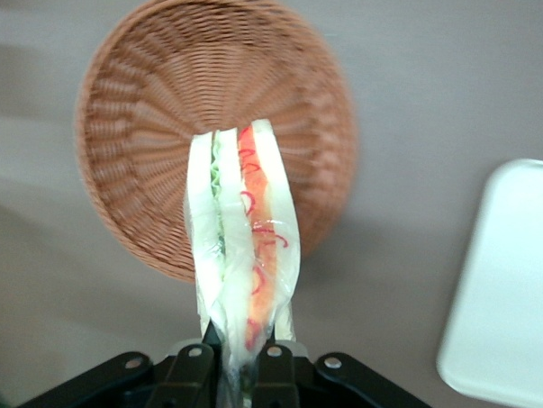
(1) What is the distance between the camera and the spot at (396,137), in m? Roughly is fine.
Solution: Maybe 0.37 m.
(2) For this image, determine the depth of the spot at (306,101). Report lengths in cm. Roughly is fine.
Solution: Maybe 36 cm.
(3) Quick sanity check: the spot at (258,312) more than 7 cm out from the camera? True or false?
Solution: true
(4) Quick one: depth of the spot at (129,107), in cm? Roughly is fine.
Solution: Roughly 39 cm.
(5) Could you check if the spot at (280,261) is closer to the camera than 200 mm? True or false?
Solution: true
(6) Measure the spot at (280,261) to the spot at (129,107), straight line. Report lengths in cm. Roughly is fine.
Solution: My estimate is 32 cm.
